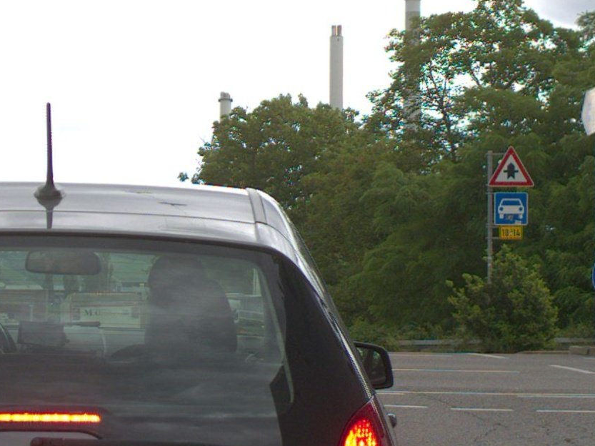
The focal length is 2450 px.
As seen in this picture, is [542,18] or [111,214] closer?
[111,214]

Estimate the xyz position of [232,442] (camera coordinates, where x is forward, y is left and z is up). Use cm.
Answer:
(519, 14, -46)

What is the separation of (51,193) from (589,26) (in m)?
69.2

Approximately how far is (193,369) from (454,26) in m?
68.9

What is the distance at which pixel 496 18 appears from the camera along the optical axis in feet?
242

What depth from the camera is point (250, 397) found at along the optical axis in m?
5.20

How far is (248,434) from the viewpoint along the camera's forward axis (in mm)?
5166

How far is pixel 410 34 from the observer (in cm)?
7702

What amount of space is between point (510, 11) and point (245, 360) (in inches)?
2795

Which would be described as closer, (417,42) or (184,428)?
(184,428)

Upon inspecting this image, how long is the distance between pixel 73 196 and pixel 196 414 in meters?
0.70

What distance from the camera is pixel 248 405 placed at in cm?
512

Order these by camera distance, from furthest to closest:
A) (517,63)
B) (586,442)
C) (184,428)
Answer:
(517,63) > (586,442) > (184,428)

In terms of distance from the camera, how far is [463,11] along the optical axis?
74.3 metres

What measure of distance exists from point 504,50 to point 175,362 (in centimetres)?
7200

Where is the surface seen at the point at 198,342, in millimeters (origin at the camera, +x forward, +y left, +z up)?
(5180, 210, -251)

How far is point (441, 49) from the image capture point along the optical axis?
2900 inches

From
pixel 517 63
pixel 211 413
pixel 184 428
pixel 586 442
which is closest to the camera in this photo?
pixel 211 413

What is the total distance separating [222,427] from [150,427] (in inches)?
6.3

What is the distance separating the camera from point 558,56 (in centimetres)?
7197

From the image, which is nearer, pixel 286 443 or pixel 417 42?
pixel 286 443

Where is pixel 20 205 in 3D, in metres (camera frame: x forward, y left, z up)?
(5.61, 0.64, 0.04)

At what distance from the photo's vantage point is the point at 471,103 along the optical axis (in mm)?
75594
